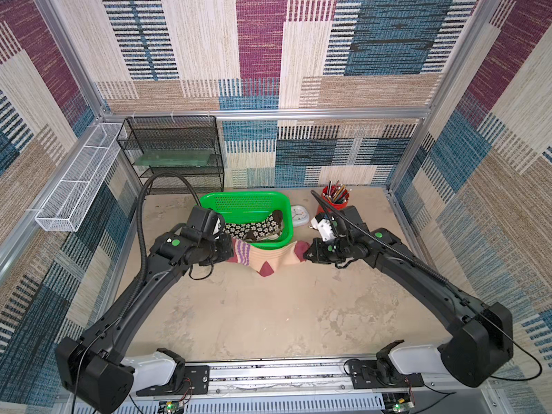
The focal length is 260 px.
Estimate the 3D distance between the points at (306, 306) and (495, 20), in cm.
98.7
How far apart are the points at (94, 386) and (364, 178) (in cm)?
121.3
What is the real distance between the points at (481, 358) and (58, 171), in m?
1.029
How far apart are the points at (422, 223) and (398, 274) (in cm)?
66.2
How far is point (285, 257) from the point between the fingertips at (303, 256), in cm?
5.6
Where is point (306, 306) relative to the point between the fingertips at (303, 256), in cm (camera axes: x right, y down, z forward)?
2.4, 17.9, 7.8
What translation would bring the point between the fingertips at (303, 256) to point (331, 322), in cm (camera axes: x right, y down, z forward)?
10.0, 22.2, 5.2
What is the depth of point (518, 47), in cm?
65.3
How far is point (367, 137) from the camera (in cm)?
107.0
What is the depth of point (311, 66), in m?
0.842
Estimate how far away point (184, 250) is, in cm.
50.9
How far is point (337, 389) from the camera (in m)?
0.739
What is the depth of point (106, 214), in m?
0.987
